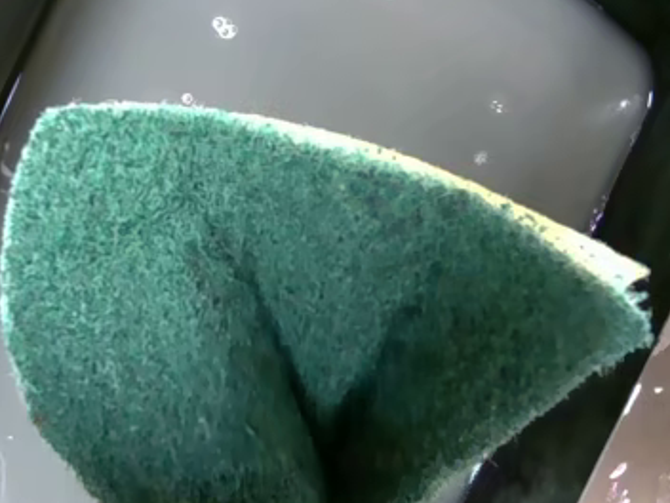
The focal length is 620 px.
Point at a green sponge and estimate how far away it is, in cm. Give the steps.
Pixel: (297, 319)
Opposite edges: (30, 135), (473, 462)
Size in pixels = sqrt((473 - 30)^2 + (462 - 135)^2) = 551 px
Real size: about 6.6 cm
Depth = focal length * real size / size in pixels = 620 * 6.6 / 551 = 7.4 cm
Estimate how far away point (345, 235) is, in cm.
7.7
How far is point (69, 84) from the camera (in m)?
0.150
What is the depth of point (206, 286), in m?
0.078
